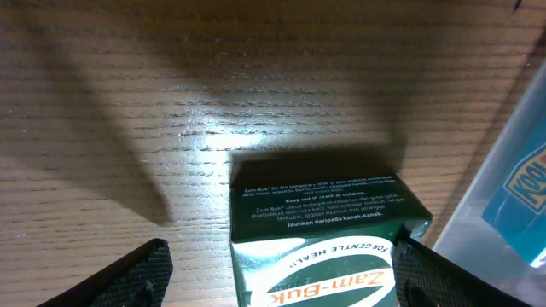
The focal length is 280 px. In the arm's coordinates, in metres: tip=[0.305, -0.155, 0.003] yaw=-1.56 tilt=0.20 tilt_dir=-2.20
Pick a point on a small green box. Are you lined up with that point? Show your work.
Small green box: pixel (316, 229)
Going straight down, the gripper lands at: (271, 252)
Offset right in the image ≈ 0.012 m
Offset up in the image ≈ 0.018 m
Image right, in the arm's axes = (cos(yaw), sin(yaw)) = (cos(-1.56), sin(-1.56)) = (0.011, -1.000)
Image up, in the arm's axes = (-sin(yaw), cos(yaw)) = (1.000, 0.011)
Move = offset right × image right + offset up × image up = 0.012 × (0.011, -1.000) + 0.018 × (1.000, 0.011) = (0.018, -0.012) m
New position = tip + move = (0.305, -0.155) + (0.018, -0.012) = (0.323, -0.167) m
Distance to move = √(0.018² + (-0.012)²) = 0.022 m
Lined up (within 0.02 m)? 0.022 ≥ 0.02, so no
